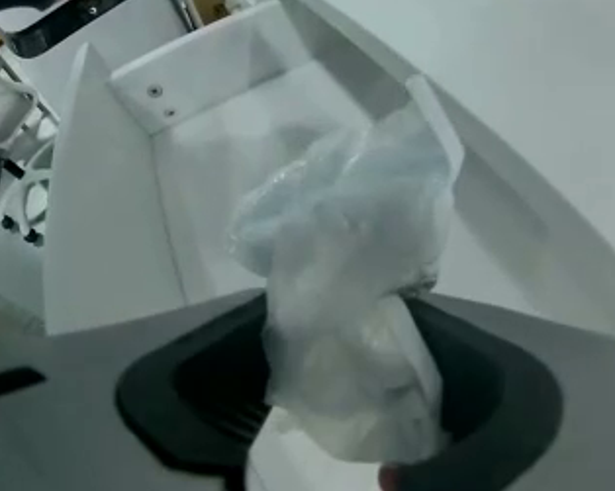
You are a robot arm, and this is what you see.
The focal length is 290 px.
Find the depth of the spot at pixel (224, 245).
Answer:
Seen from the camera, the spot at pixel (224, 245) lies at a depth of 0.235 m.
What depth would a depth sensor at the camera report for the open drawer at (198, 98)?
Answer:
The estimated depth of the open drawer at (198, 98) from the camera is 0.274 m.
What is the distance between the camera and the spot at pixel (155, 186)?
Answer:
The spot at pixel (155, 186) appears at a camera distance of 0.260 m.
